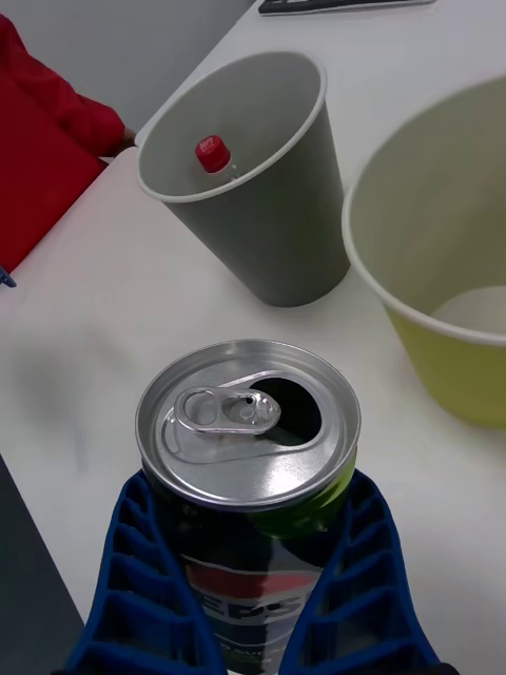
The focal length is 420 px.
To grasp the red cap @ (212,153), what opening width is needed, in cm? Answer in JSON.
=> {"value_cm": 3}
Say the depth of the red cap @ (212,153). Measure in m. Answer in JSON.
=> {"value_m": 0.42}
